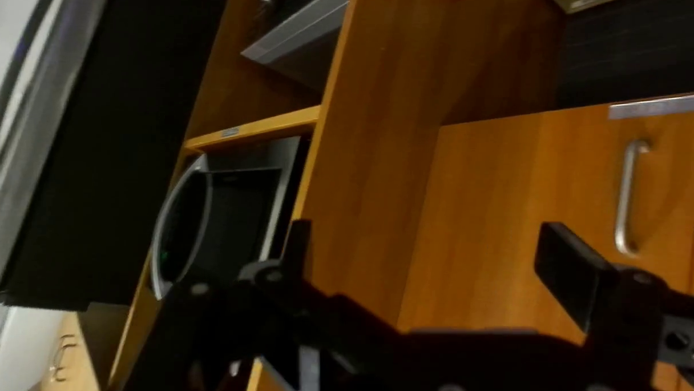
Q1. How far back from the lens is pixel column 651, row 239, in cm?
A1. 36.1 centimeters

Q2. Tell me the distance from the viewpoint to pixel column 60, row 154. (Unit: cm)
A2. 75.6 centimeters

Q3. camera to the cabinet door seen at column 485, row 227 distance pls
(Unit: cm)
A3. 49.6 centimeters

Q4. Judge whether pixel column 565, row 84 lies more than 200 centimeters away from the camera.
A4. No

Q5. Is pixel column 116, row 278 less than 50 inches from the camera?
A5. Yes

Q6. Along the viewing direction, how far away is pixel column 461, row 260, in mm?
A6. 509 millimeters

